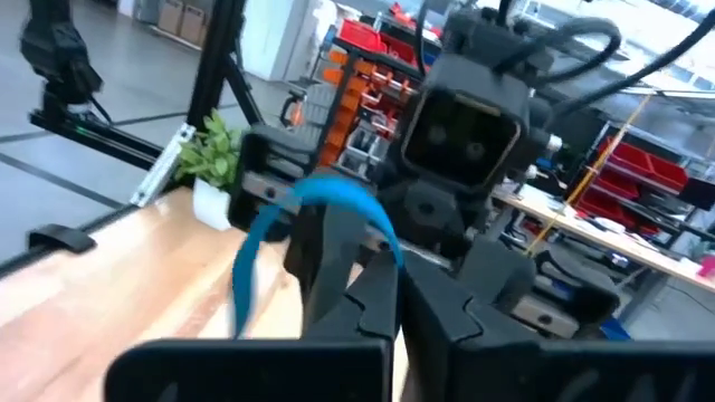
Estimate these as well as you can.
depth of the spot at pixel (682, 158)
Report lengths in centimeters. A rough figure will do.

410cm

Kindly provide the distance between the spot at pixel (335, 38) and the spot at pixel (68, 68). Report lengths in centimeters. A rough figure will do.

192cm

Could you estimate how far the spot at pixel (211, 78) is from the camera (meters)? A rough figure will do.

0.54m

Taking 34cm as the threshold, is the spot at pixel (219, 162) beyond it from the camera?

yep

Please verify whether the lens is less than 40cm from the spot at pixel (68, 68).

nope

